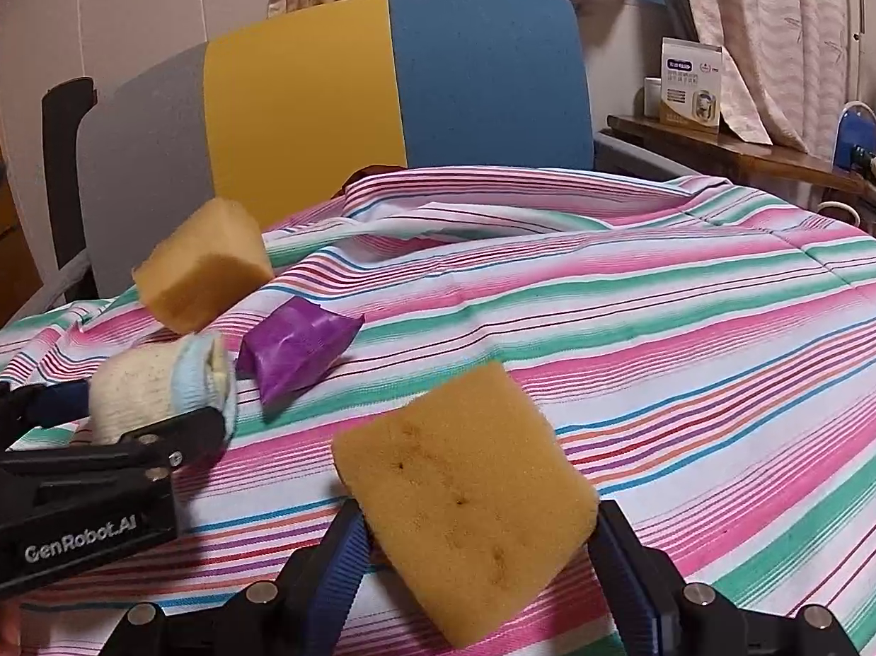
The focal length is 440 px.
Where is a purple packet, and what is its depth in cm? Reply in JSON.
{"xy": [289, 351], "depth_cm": 17.4}
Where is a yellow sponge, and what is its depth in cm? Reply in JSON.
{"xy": [466, 488], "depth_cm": 11.3}
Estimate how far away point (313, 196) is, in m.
0.703
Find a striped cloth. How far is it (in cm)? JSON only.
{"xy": [792, 411], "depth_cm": 16.5}
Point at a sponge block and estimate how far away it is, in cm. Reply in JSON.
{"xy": [214, 259], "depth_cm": 20.0}
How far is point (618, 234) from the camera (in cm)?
31.8
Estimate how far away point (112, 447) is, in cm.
9.5
